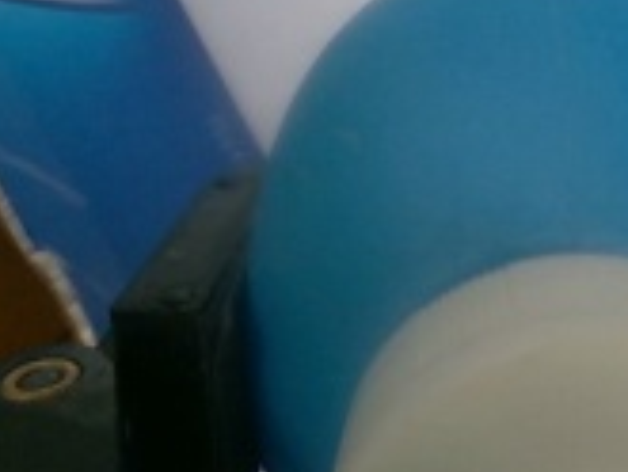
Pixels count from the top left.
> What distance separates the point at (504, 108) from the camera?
About 72 mm
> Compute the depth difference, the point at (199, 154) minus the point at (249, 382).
About 174 mm
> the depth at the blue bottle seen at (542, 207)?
About 68 mm
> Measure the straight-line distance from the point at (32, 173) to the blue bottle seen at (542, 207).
About 129 mm
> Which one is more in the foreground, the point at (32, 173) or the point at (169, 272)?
The point at (169, 272)
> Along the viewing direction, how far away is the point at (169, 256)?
About 86 mm
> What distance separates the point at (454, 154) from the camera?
About 72 mm
